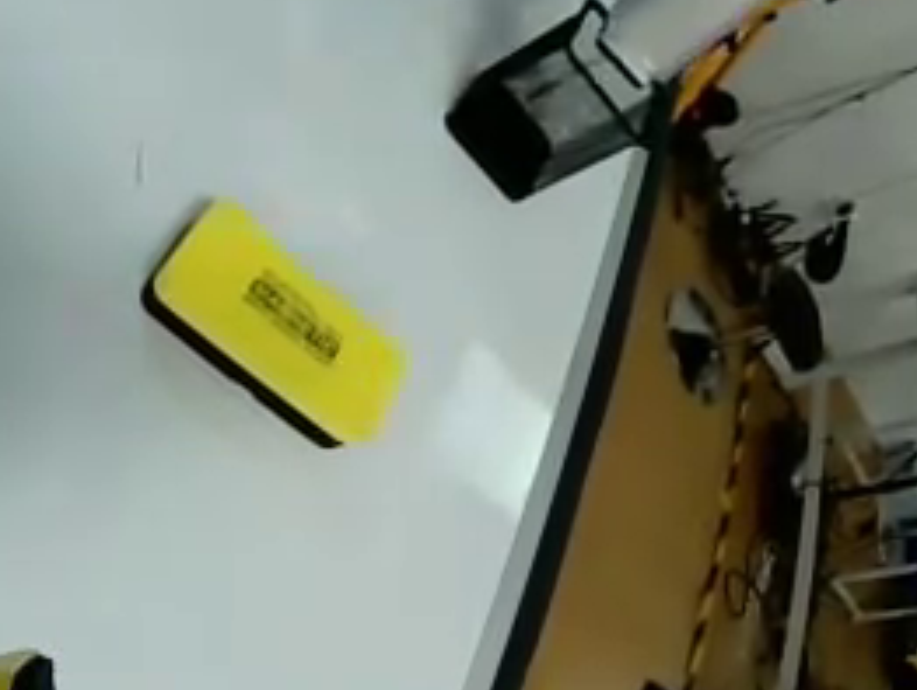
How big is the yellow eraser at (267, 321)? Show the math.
Real size: about 11.1 cm
Endpoints: (179, 246), (382, 418)
Size in pixels = sqrt((382 - 179)^2 + (418 - 246)^2) = 266 px
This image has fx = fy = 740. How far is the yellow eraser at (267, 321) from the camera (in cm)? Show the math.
Distance = focal length * real size / size in pixels = 740 * 11.1 / 266 = 30.9 cm
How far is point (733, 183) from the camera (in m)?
2.743
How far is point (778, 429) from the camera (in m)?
2.637
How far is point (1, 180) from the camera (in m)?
0.235
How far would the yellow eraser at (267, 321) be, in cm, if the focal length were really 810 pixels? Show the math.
Distance = focal length * real size / size in pixels = 810 * 11.1 / 266 = 33.8 cm
